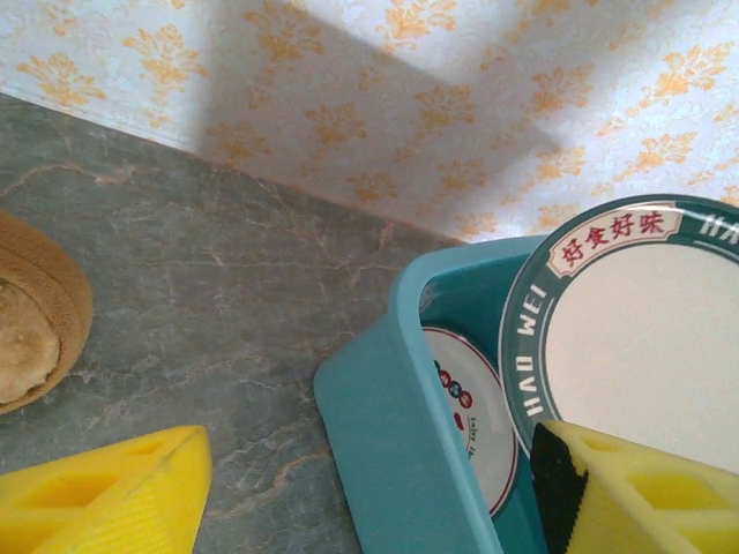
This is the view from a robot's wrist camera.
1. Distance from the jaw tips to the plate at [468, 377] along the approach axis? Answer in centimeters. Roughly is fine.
28 cm.
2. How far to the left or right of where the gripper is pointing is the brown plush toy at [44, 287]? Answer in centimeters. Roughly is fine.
Left: 19 cm.
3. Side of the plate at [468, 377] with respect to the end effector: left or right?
Right.
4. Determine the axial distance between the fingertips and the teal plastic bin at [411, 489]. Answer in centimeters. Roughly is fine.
13 cm.
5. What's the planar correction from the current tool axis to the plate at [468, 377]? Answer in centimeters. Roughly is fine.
Right: 9 cm and down: 20 cm.
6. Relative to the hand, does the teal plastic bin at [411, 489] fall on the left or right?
Right.
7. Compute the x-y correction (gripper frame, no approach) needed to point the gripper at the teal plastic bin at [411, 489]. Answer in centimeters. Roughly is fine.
Right: 3 cm and down: 17 cm.
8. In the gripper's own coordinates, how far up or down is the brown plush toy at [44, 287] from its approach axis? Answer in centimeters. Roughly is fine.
Down: 5 cm.
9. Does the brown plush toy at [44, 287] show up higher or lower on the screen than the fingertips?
Higher.
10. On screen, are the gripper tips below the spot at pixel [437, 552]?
No.
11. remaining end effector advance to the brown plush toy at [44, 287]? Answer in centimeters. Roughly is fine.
16 cm.
